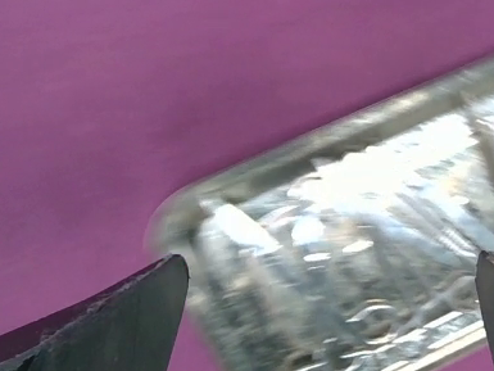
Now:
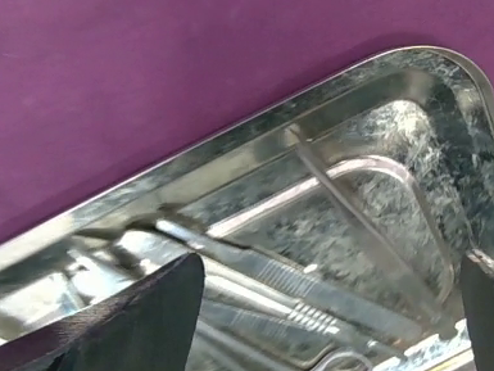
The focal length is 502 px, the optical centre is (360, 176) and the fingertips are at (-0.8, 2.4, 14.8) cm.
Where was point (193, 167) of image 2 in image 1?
[397, 109]
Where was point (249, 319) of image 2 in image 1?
[411, 237]
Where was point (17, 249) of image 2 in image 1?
[281, 156]
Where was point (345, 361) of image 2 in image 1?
[464, 290]
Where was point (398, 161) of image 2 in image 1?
out of view
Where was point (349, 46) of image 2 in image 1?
out of view
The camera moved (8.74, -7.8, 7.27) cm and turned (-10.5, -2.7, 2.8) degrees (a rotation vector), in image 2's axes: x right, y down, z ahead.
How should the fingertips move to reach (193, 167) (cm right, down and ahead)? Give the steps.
In image 1: (397, 109)
Lens distortion: small
Without the rotation = (397, 109) rotated by (10.5, 2.7, -2.8) degrees = (417, 9)
Parallax in x = 417 − 193 = 224 px
Pixels from centre = 417 − 360 = 57 px
Depth = (focal length × move right − pixels from centre × move ahead) / parallax = (502 × 8.74 − 57 × 7.27) / 224 = (4387.48 − 414.39) / 224 = 3973.09 / 224 = 17.7 cm
Right of the camera = (x − centre x) × depth / focal length = (193 − 360) × 17.7 / 502 = -5.9 cm
Down from the camera = (y − centre y) × depth / focal length = (167 − 176) × 17.7 / 502 = -0.3 cm
Offset = (right, down, depth) − fingertips = (-5.9, -0.3, 17.7) − (-0.8, 2.4, 14.8) = (-5.1, -2.7, 2.9) cm
Between the fingers? no
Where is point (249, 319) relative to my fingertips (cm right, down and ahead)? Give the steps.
In image 1: (411, 237)
Lens distortion: small
Without the rotation = (411, 237) rotated by (10.5, 2.7, -2.8) degrees = (435, 142)
Parallax in x = 435 − 249 = 186 px
Pixels from centre = 435 − 360 = 75 px
Depth = (focal length × move right − pixels from centre × move ahead) / parallax = (502 × 8.74 − 75 × 7.27) / 186 = (4387.48 − 545.25) / 186 = 3842.23 / 186 = 20.7 cm
Right of the camera = (x − centre x) × depth / focal length = (249 − 360) × 20.7 / 502 = -4.6 cm
Down from the camera = (y − centre y) × depth / focal length = (319 − 176) × 20.7 / 502 = 5.9 cm
Offset = (right, down, depth) − fingertips = (-4.6, 5.9, 20.7) − (-0.8, 2.4, 14.8) = (-3.8, 3.5, 5.9) cm
Between the fingers? no
